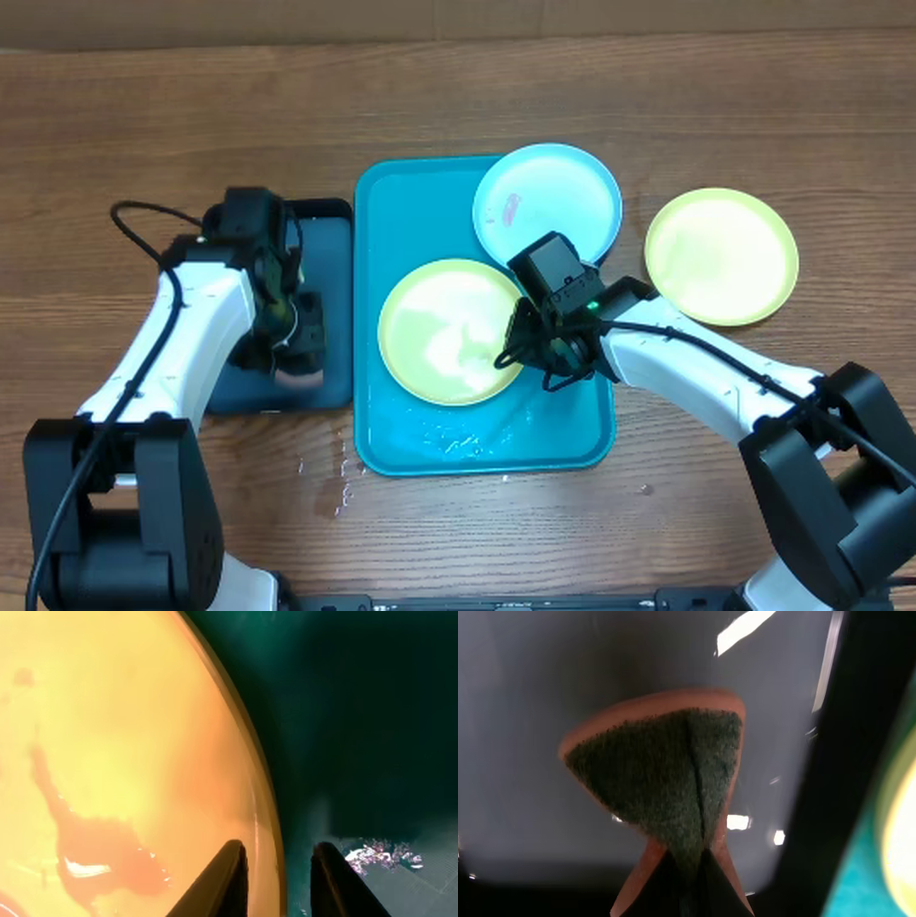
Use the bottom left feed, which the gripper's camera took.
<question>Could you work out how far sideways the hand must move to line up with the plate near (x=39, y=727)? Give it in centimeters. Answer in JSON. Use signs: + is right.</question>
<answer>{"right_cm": -6.7}</answer>
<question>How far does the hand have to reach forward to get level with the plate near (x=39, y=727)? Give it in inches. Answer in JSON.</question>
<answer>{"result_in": 1.3}</answer>
